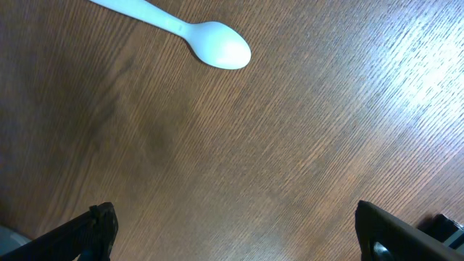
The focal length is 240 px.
In end-effector coordinates, the vertical delta from the gripper's pointing axis to the white handle at (147, 17) is 8 cm up.
In end-effector coordinates, the vertical delta from the gripper's pointing axis to the white spoon at (220, 46) is 5 cm up.
With respect to the fingers, the white handle at (147, 17) is located on the left.
Only counting the approach direction, the white handle at (147, 17) is forward of the fingertip plane by 14 cm.
